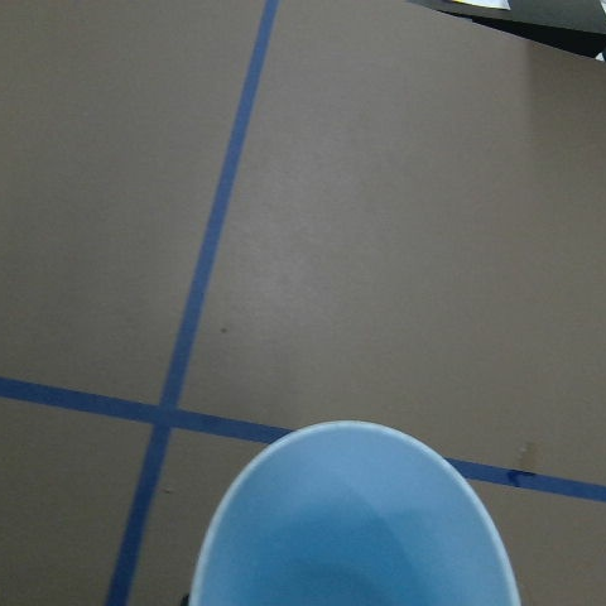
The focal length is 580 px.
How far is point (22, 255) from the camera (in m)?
0.337
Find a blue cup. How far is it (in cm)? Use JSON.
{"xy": [320, 499], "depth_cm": 17.2}
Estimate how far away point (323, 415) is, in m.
0.340
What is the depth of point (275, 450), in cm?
16.3
